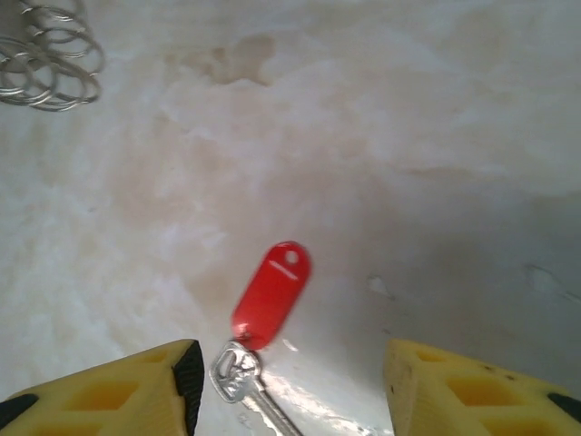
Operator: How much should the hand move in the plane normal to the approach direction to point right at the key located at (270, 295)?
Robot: Left 9 millimetres; down 20 millimetres
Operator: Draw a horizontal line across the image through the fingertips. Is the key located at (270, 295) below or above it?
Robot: Above
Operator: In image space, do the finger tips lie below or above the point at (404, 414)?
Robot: Above
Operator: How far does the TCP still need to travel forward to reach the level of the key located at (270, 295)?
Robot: 53 millimetres
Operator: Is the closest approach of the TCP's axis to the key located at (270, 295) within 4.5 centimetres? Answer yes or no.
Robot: Yes
